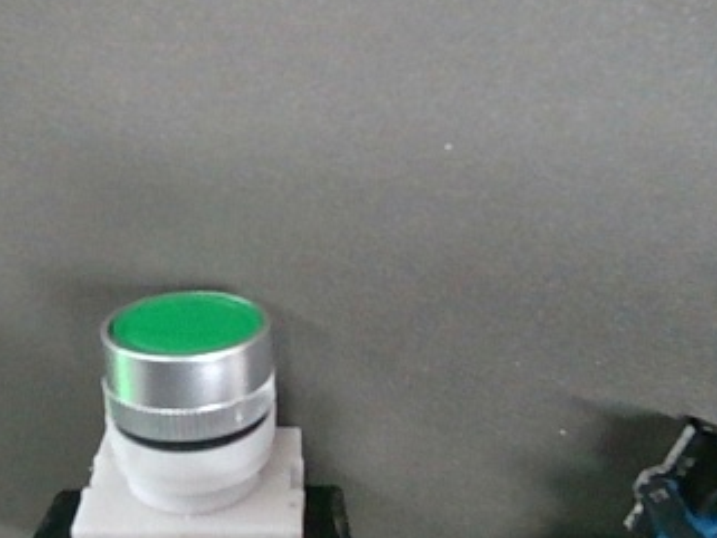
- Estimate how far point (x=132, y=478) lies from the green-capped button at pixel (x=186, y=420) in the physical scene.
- Approx. 1.7 centimeters.
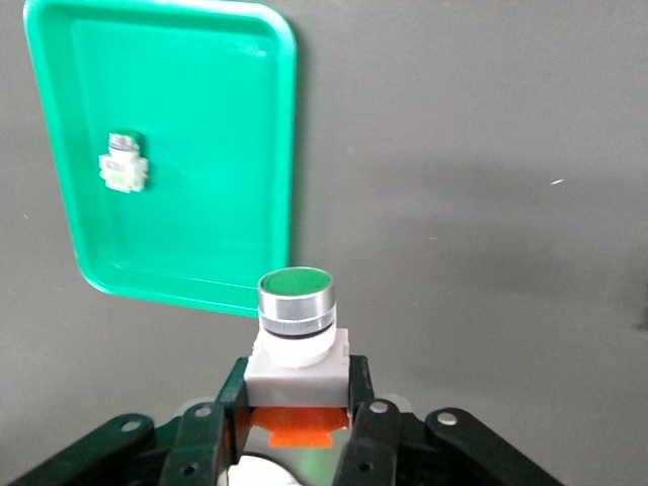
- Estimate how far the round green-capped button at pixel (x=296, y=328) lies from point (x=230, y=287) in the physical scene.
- Approx. 38.3 centimeters.
